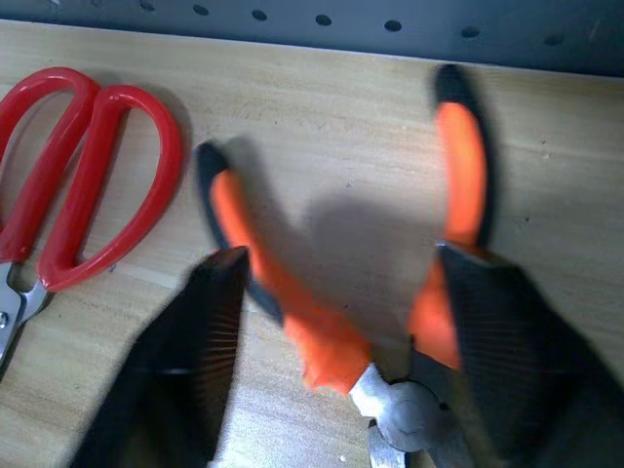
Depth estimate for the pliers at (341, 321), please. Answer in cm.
Roughly 11.7 centimetres.

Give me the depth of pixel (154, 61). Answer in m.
Depth: 0.160 metres.

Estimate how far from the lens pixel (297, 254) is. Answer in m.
Somewhere near 0.129 metres.

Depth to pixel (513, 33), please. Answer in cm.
12.1 centimetres or so.

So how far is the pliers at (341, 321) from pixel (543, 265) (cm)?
Just about 6.2 centimetres.

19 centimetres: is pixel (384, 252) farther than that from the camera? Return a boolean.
false

